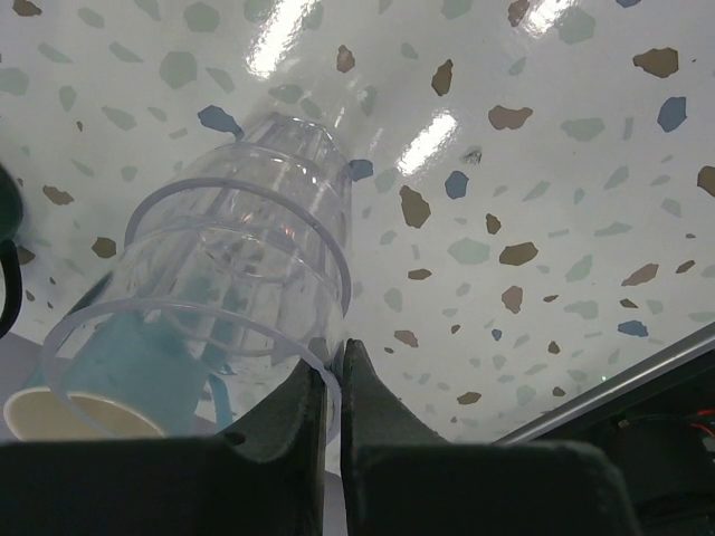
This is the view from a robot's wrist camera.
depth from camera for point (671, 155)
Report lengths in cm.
Estimated at 20.6 centimetres.
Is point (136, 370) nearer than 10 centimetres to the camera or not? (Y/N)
N
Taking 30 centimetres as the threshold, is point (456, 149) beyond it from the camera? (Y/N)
N
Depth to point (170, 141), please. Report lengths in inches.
It's roughly 8.8 inches from the lens.
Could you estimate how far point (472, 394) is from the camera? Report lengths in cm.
I'd say 32.9 centimetres.
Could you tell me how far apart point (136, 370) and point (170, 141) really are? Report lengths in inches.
Roughly 4.6 inches in a straight line.
